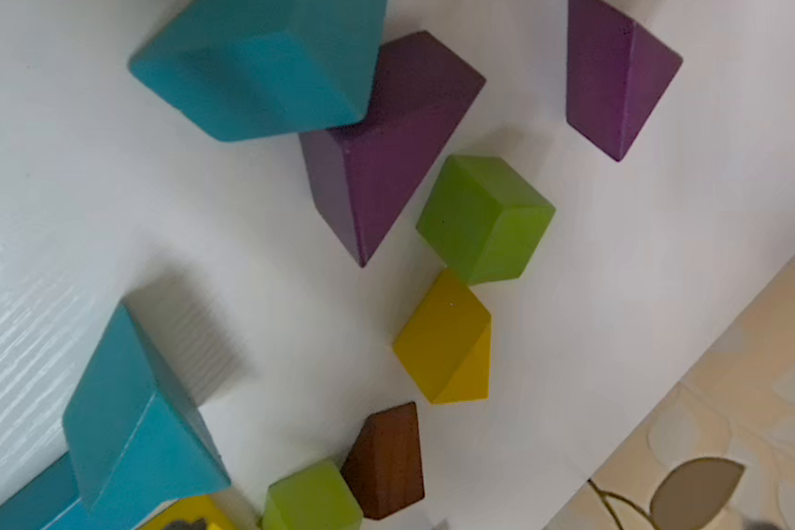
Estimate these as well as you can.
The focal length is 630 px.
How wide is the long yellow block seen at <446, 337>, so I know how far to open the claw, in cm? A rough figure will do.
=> 4 cm
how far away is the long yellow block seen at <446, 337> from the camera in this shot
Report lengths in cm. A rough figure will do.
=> 24 cm
